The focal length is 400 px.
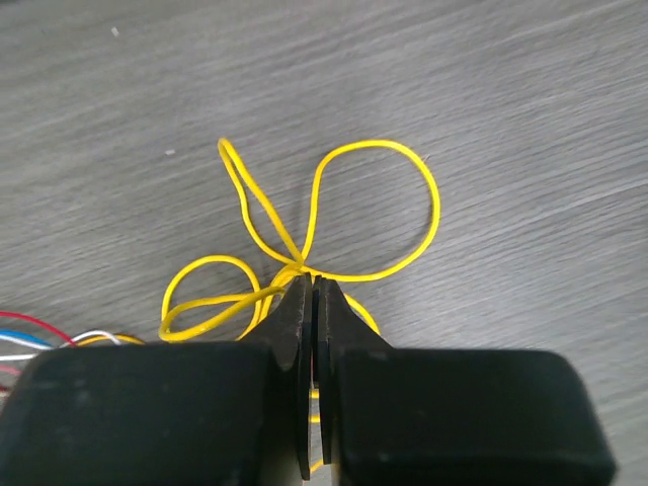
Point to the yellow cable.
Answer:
(375, 203)

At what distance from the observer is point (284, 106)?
0.19 m

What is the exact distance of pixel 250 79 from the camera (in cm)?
19.2

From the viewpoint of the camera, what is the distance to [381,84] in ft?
0.64

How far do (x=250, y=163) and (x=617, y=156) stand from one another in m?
0.18

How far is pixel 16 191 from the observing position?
188 millimetres

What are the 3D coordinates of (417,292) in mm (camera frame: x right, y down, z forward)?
(45, 24, 196)

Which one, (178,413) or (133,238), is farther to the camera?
(133,238)

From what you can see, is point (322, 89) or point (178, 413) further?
point (322, 89)

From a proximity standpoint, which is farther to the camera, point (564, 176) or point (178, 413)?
point (564, 176)

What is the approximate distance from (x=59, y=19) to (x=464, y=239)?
223 mm

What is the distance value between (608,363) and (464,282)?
86 millimetres

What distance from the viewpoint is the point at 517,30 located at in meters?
0.20

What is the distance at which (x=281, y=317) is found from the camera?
102 mm

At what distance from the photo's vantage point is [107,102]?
189mm

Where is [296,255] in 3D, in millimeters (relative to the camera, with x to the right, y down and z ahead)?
(-14, 6, 187)

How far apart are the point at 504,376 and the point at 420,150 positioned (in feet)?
0.57

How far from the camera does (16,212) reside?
0.617ft
